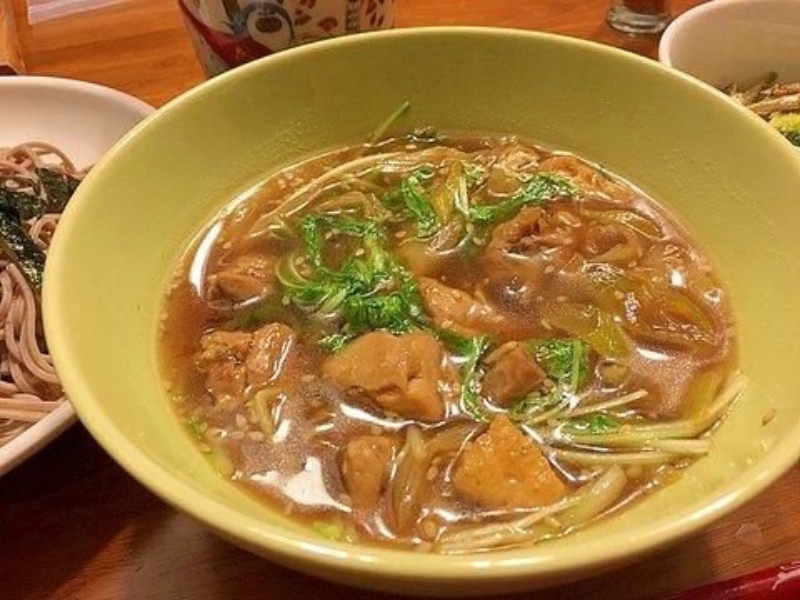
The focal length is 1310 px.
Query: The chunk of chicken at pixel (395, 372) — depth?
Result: 0.299 m
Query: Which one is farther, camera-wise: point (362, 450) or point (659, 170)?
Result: point (659, 170)
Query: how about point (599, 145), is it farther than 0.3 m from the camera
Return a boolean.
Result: true
